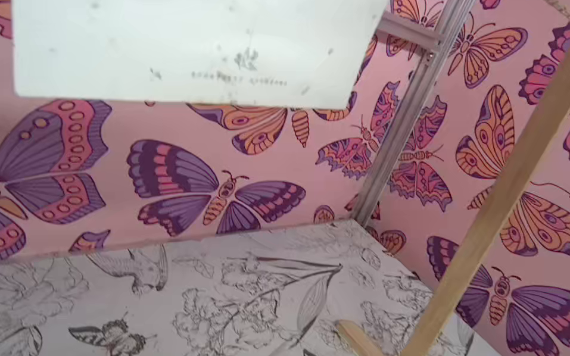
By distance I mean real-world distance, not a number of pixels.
The segment joining point 337,314 and point 138,72 has a length of 56.1 cm.
The segment joining point 20,28 and point 357,6 has a length of 12.2 cm.
Of the two, point 337,314 and point 74,276, the farther is point 337,314.
In the real scene, point 339,44 and point 74,276 are separated by 48.2 cm, point to point.
Between point 371,58 and point 339,44, the more distant from the lens is point 371,58.
From the viewpoint of this photo, point 20,28 is 11.3 cm away.
The distance from the camera to point 138,72 is 13.7 cm.
Point 357,6 is at a depth of 17.2 cm.
